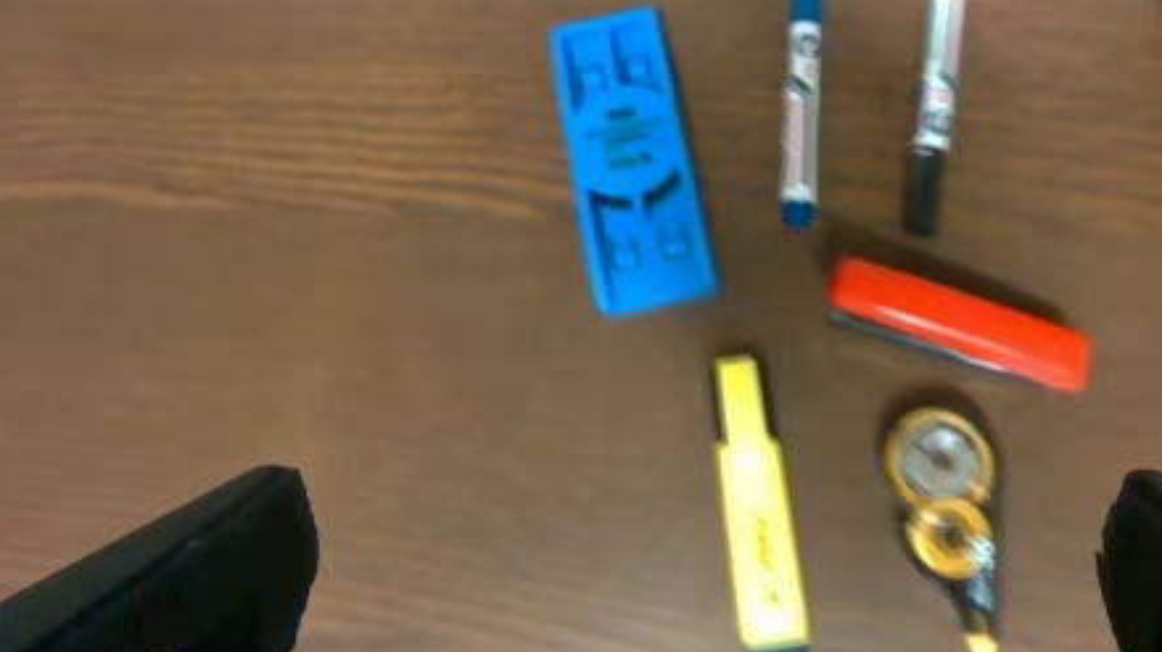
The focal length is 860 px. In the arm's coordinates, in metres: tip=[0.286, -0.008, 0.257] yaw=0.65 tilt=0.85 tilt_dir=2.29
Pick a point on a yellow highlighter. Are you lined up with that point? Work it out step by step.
Yellow highlighter: at (751, 452)
Going straight down, the gripper lands at: (745, 549)
Gap right in the image ≈ 0.002 m
Gap up in the image ≈ 0.036 m
Image right, in the arm's axes = (cos(yaw), sin(yaw)) = (cos(0.65), sin(0.65)) = (0.796, 0.605)
Image up, in the arm's axes = (-sin(yaw), cos(yaw)) = (-0.605, 0.796)
Move = gap right × image right + gap up × image up = 0.002 × (0.796, 0.605) + 0.036 × (-0.605, 0.796) = (-0.020, 0.030) m
New position = tip + move = (0.286, -0.008) + (-0.020, 0.030) = (0.266, 0.022) m
Length of the move = √((-0.020)² + 0.030²) = 0.036 m
Lined up (within 0.02 m)? 0.036 ≥ 0.02, so no
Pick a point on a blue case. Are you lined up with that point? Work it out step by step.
Blue case: at (627, 143)
Going straight down, the gripper lands at: (745, 549)
Gap right in the image ≈ -0.051 m
Gap up in the image ≈ 0.168 m
Image right, in the arm's axes = (cos(yaw), sin(yaw)) = (cos(0.65), sin(0.65)) = (0.796, 0.605)
Image up, in the arm's axes = (-sin(yaw), cos(yaw)) = (-0.605, 0.796)
Move = gap right × image right + gap up × image up = -0.051 × (0.796, 0.605) + 0.168 × (-0.605, 0.796) = (-0.142, 0.103) m
New position = tip + move = (0.286, -0.008) + (-0.142, 0.103) = (0.144, 0.095) m
Length of the move = √((-0.142)² + 0.103²) = 0.175 m
Lined up (within 0.02 m)? 0.175 ≥ 0.02, so no
